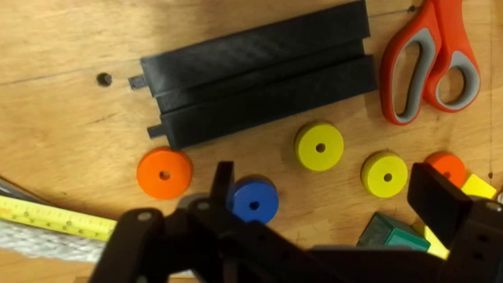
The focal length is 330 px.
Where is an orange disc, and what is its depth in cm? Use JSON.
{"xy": [165, 165], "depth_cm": 22.6}
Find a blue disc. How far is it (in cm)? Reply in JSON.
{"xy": [253, 197], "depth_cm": 24.3}
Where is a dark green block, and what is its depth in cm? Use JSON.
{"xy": [388, 232], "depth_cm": 25.3}
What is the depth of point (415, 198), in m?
0.16
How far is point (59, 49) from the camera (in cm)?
20.7
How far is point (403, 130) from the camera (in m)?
0.26
